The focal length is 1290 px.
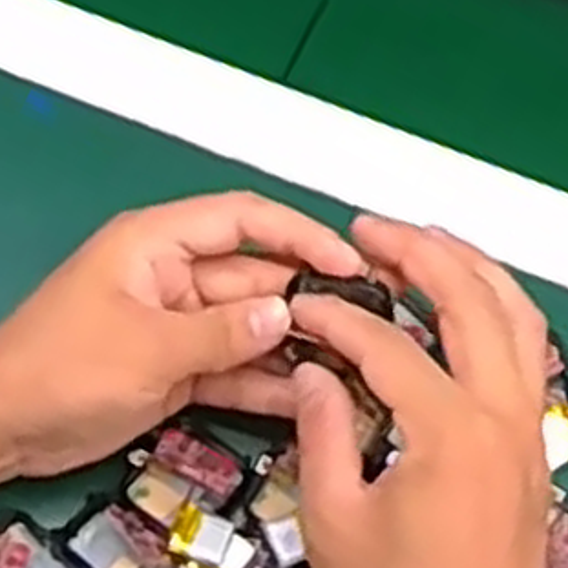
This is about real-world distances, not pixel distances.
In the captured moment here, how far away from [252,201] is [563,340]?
0.153 metres

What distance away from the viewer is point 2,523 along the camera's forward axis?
457 millimetres

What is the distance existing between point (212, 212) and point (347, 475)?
0.324ft

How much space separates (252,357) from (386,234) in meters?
0.062

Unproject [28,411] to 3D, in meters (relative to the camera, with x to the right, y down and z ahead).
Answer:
(-0.083, 0.041, 0.414)

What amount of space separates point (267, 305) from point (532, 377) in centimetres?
9.1

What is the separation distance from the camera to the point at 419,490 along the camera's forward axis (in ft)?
1.250

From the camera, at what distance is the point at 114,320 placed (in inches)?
16.29

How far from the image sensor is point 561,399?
482 millimetres

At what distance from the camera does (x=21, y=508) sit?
456 millimetres

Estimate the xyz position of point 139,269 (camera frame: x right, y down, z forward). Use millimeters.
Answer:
(-49, -5, 434)

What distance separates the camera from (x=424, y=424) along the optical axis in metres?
0.385

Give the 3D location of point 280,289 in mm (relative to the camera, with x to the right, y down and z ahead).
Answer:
(-1, 2, 440)

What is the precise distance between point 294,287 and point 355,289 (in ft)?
0.067

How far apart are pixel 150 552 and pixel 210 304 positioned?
0.289ft

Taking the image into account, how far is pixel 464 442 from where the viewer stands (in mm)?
381

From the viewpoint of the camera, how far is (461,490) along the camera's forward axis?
380mm

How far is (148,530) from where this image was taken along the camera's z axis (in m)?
0.455
